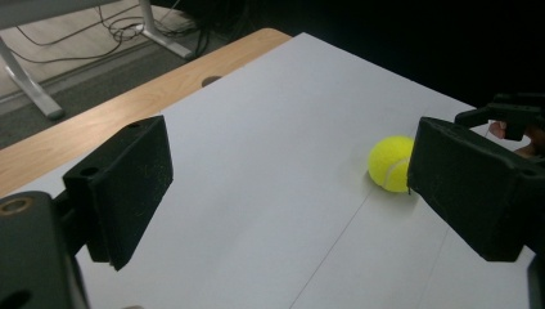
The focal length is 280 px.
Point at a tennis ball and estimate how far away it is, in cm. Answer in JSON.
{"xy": [391, 152], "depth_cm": 31.0}
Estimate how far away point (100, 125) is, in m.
0.407
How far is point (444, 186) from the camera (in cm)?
8.3
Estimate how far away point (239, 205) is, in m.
0.314
